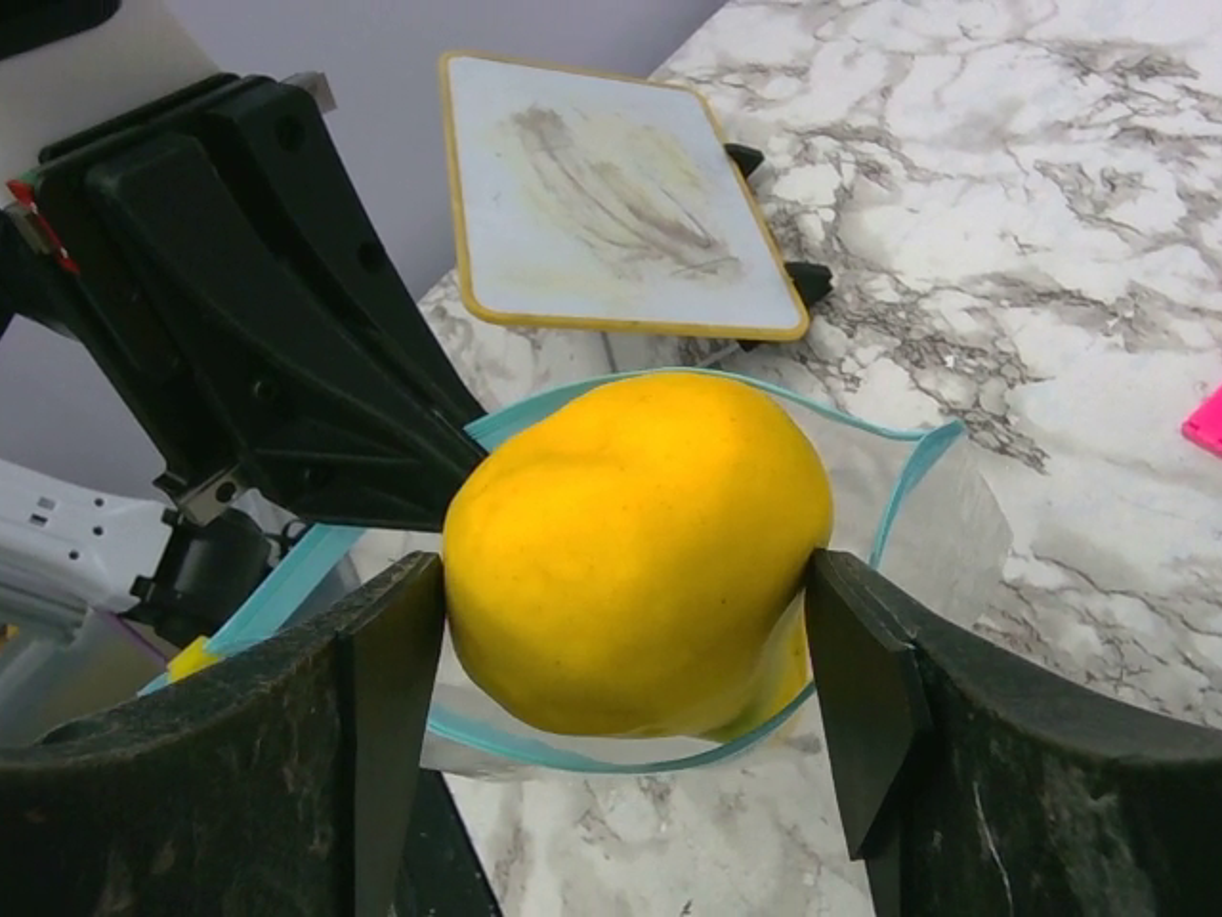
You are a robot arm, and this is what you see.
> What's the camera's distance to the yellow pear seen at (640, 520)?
Around 12.5 centimetres.
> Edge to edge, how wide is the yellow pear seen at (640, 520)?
The yellow pear seen at (640, 520): about 6.0 centimetres.
